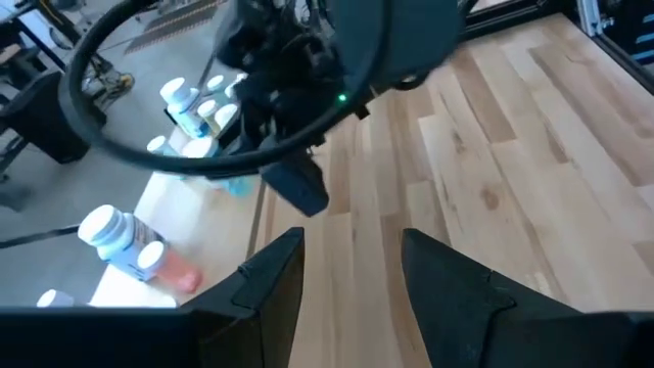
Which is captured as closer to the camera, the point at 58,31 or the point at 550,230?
the point at 550,230

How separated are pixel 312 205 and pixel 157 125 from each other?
117.23 inches

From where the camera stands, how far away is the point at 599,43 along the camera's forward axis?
559 millimetres

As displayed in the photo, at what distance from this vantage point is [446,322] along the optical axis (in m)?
0.08

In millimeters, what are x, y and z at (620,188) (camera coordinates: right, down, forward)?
(355, 2, 398)

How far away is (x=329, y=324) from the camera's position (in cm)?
41.5

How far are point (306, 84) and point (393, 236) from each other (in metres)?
0.30

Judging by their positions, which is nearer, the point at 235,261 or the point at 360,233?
the point at 235,261

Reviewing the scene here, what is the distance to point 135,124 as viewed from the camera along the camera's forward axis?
2.92 meters

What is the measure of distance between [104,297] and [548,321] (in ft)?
1.44

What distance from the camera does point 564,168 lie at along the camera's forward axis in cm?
43.9

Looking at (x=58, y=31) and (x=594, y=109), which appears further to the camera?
(x=58, y=31)

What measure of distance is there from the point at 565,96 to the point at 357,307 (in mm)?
455

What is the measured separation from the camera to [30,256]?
2.16 m

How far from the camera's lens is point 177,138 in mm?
549

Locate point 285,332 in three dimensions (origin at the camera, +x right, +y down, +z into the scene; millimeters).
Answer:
(-10, 35, 78)

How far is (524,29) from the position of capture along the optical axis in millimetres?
652

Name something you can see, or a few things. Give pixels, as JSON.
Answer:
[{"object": "thin black cable", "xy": [153, 161]}, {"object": "small green indicator light", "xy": [341, 98]}]
